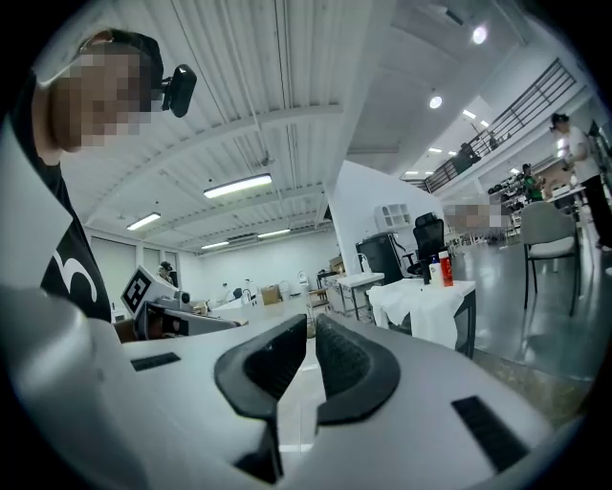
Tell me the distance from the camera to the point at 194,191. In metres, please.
2.27m
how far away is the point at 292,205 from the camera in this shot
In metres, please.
4.00m
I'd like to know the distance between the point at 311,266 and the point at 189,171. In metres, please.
4.82m
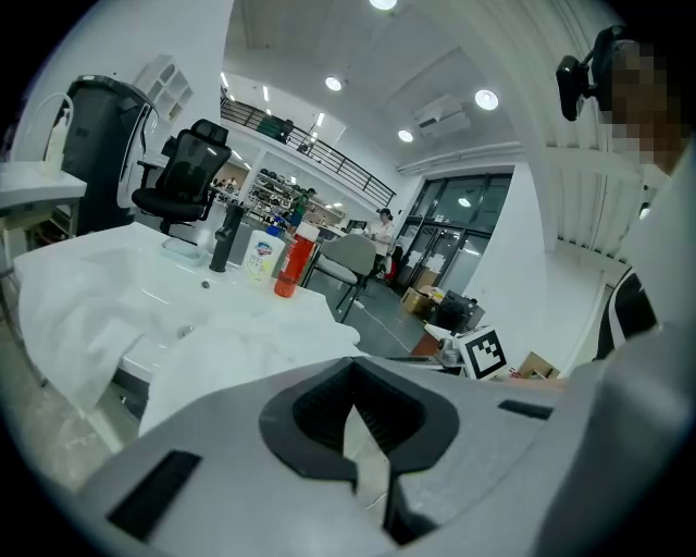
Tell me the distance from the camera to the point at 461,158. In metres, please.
3.77m
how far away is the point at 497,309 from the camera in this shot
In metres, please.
2.33m
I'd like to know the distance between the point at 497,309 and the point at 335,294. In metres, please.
2.87m
